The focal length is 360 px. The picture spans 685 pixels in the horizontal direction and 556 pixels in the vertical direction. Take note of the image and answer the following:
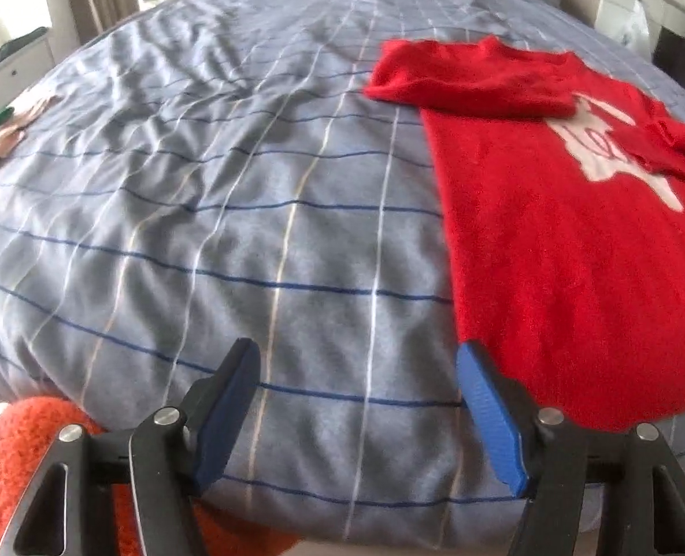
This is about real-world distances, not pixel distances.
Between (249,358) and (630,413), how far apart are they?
0.607ft

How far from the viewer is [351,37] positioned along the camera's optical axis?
409mm

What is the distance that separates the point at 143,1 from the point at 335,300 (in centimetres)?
227.1

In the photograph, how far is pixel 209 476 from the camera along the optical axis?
2.74 inches

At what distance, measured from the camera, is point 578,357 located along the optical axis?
14.7 centimetres

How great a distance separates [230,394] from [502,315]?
0.128 meters

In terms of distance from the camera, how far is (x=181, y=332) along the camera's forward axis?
0.556 ft

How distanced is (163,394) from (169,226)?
10.1 centimetres

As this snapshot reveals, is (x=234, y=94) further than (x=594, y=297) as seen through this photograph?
Yes

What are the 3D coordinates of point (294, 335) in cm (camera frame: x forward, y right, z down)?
(16.9, -2.3, 2.7)

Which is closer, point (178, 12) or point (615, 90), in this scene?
point (615, 90)

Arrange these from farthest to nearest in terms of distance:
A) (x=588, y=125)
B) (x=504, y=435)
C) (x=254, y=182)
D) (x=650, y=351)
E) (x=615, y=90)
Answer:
1. (x=615, y=90)
2. (x=588, y=125)
3. (x=254, y=182)
4. (x=650, y=351)
5. (x=504, y=435)

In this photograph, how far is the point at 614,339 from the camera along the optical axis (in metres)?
0.148

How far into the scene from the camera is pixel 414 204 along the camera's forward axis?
0.196 metres

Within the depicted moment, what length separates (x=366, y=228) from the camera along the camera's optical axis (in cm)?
19.0

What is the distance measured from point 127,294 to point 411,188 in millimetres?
176

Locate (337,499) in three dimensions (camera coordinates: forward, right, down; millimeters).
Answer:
(143, -3, 103)

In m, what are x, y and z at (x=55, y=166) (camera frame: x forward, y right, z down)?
(0.254, -0.284, -0.102)

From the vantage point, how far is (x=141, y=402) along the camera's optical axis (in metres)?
0.150

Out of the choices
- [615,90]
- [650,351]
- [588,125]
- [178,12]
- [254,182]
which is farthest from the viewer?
[178,12]

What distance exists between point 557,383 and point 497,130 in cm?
18.9

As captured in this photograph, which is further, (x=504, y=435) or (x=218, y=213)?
(x=218, y=213)

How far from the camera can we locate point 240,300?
0.175m
